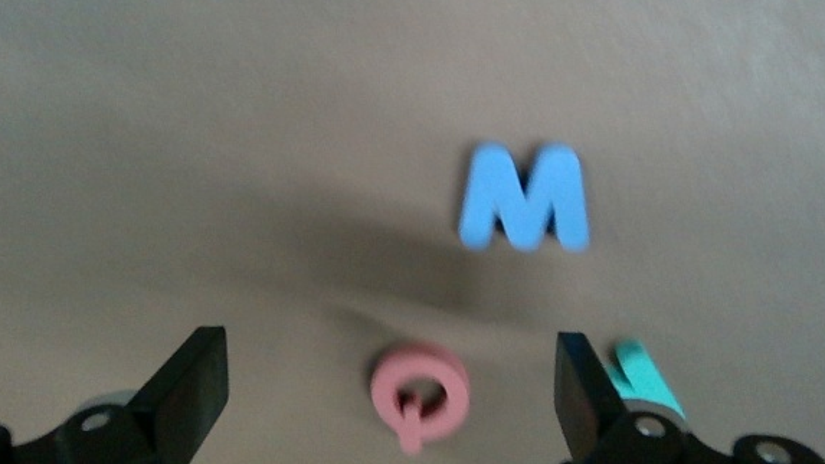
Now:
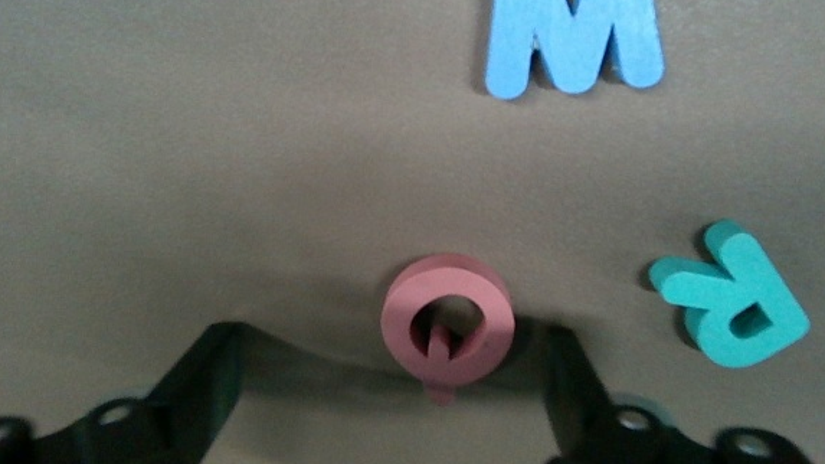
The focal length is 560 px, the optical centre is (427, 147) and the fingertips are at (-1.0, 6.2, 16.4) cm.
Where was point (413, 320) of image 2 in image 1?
[395, 389]
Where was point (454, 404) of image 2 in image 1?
[421, 451]
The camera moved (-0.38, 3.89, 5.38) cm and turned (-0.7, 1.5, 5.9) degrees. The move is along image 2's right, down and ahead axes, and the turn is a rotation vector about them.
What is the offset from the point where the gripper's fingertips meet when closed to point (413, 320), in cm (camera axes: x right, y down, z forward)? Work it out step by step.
Match in image 1: (395, 389)
Lens distortion: small
With the camera's turn undone = (395, 389) rotated by (0.7, -1.5, -5.9) degrees = (405, 384)
Disparity in y = 384 − 320 = 64 px
Pixels from centre = 384 − 147 = 237 px
Depth = (focal length × move down − pixels from centre × move ahead) ÷ disparity = (560 × 3.89 − 237 × 5.38) ÷ 64 = (2178.4 − 1275.06) ÷ 64 = 903.34 ÷ 64 = 14.1 cm
Right of the camera = (x − centre x) × depth ÷ focal length = (413 − 427) × 14.1 ÷ 560 = -0.4 cm
Down from the camera = (y − centre y) × depth ÷ focal length = (320 − 147) × 14.1 ÷ 560 = 4.4 cm
From the fingertips = (right, down, depth) − fingertips = (-0.4, 4.4, 14.1) − (-1.0, 6.2, 16.4) = (0.6, -1.8, -2.3) cm
Would closing now pinch that exact spot? no
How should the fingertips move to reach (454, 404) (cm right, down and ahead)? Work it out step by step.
Match in image 1: (421, 451)
Lens distortion: small
With the camera's turn undone = (421, 451) rotated by (0.7, -1.5, -5.9) degrees = (437, 442)
Disparity in y = 442 − 404 = 38 px
Pixels from centre = 442 − 147 = 295 px
Depth = (focal length × move down − pixels from centre × move ahead) ÷ disparity = (560 × 3.89 − 295 × 5.38) ÷ 38 = (2178.4 − 1587.1) ÷ 38 = 591.3 ÷ 38 = 15.6 cm
Right of the camera = (x − centre x) × depth ÷ focal length = (454 − 427) × 15.6 ÷ 560 = 0.8 cm
Down from the camera = (y − centre y) × depth ÷ focal length = (404 − 147) × 15.6 ÷ 560 = 7.2 cm
From the fingertips = (right, down, depth) − fingertips = (0.8, 7.2, 15.6) − (-1.0, 6.2, 16.4) = (1.8, 1.0, -0.8) cm
Would closing now pinch that exact spot? yes
